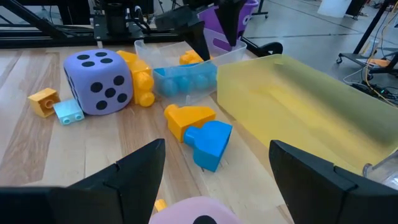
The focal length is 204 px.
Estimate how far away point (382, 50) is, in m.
2.992
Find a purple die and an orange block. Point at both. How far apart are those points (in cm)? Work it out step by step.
Purple die: pixel (99, 81), depth ≈ 28.4 cm
Orange block: pixel (186, 118), depth ≈ 29.0 cm
Offset across the image ≈ 13.2 cm
Depth offset = 29.0 - 28.4 = 0.6 cm
Straight-line distance = √(offset across the image² + depth offset²) = √(13.2² + 0.6²) = 13.2 cm
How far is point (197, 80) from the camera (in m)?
0.357
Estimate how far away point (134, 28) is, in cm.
58.0
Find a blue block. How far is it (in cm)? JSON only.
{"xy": [208, 144], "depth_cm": 25.6}
